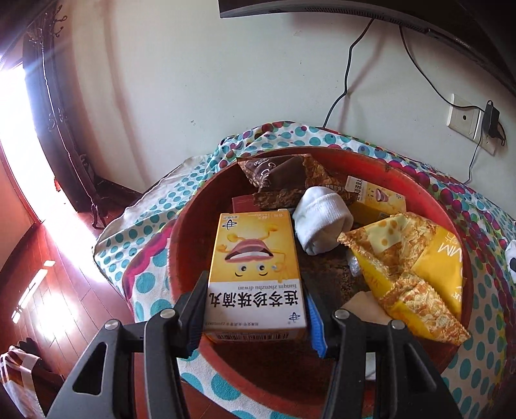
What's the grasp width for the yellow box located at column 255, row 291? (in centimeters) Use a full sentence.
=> The yellow box located at column 255, row 291 has a width of 4.9 cm.
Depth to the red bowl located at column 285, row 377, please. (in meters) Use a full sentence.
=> The camera sees the red bowl located at column 285, row 377 at a depth of 0.111 m.
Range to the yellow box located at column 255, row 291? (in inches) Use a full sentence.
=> The distance between the lens and the yellow box located at column 255, row 291 is 3.8 in.
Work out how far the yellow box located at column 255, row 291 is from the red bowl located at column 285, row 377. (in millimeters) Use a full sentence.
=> The real-world distance between the yellow box located at column 255, row 291 and the red bowl located at column 285, row 377 is approximately 82 mm.
